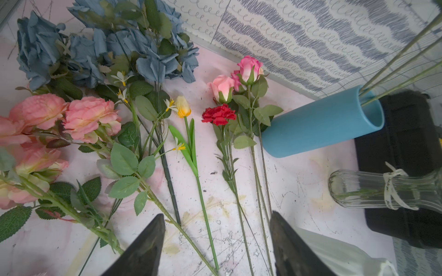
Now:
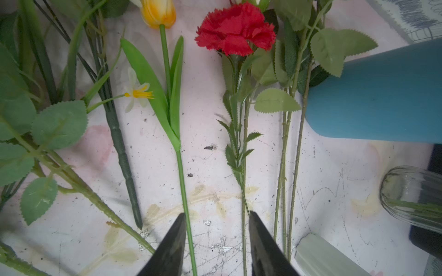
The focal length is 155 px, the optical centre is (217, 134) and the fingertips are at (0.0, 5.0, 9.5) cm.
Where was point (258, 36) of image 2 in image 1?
[229, 116]
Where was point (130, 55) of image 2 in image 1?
[173, 131]
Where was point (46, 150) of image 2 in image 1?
[143, 179]
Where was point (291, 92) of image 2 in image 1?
[250, 136]
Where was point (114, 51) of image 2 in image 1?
[166, 131]
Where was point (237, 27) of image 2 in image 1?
[219, 114]
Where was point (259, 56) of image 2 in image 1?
[231, 123]
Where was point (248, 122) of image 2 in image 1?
[232, 155]
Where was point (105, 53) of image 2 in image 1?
[162, 132]
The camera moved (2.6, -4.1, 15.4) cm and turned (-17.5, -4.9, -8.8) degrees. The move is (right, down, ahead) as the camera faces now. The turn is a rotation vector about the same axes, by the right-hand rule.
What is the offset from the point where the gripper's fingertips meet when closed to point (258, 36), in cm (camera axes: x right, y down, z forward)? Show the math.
Match in image 1: (229, 116)
Lens distortion: small, but non-square pixels can throw off triangulation
Depth by eye ≈ 13.3 cm
Right of the camera ≈ 3.5 cm
Down from the camera ≈ -7.9 cm
Offset = (right, down, depth) - fingertips = (3.5, -7.9, 13.3) - (0.0, 5.0, 9.5) = (3.5, -12.9, 3.8) cm
Is that point where the fingertips would close? no
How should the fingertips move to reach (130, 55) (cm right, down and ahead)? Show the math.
Match in image 1: (173, 131)
Lens distortion: small
With the camera's turn undone = (173, 131) rotated by (17.5, 4.9, 8.8) degrees = (190, 76)
Shift in x = 190 - 130 = 60 px
Pixels from centre = 190 - 217 = -27 px
Depth = (focal length · move right - pixels from centre · move ahead) / shift = (155 · 2.6 - (-27) · 15.4) / 60 = (403 - (-415.8)) / 60 = 818.8 / 60 = 13.6 cm
Right of the camera ≈ -7.6 cm
Down from the camera ≈ -6.5 cm
Offset = (right, down, depth) - fingertips = (-7.6, -6.5, 13.6) - (0.0, 5.0, 9.5) = (-7.6, -11.5, 4.1) cm
Is that point where the fingertips would close? no
